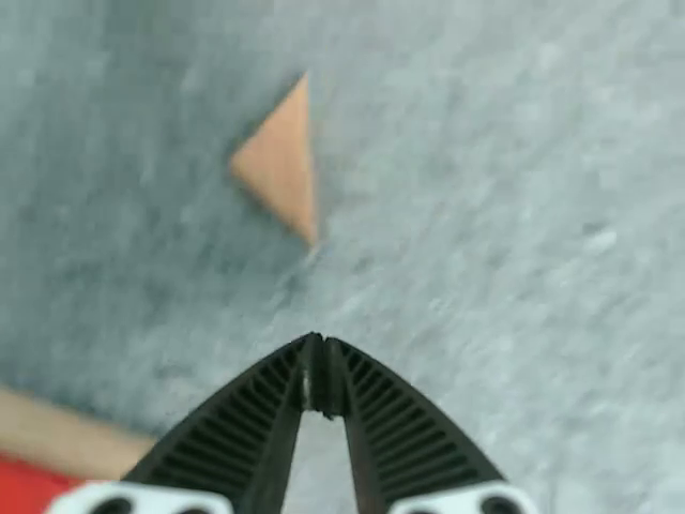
From the viewpoint of this photo, the spot at pixel <371, 58> is 6.1 inches away.
The small tan triangle located at <280, 165> and the spot at pixel <594, 277> are 4.2 inches apart.
From the viewpoint of this photo, the small tan triangle located at <280, 165> is 6.1 inches away.
The spot at pixel <594, 277> sits 6.2 inches from the camera.
The Euclidean distance from the spot at pixel <371, 58> to the spot at pixel <446, 161> measures 1.6 inches.
The camera sees the spot at pixel <134, 134> at a depth of 6.0 inches.
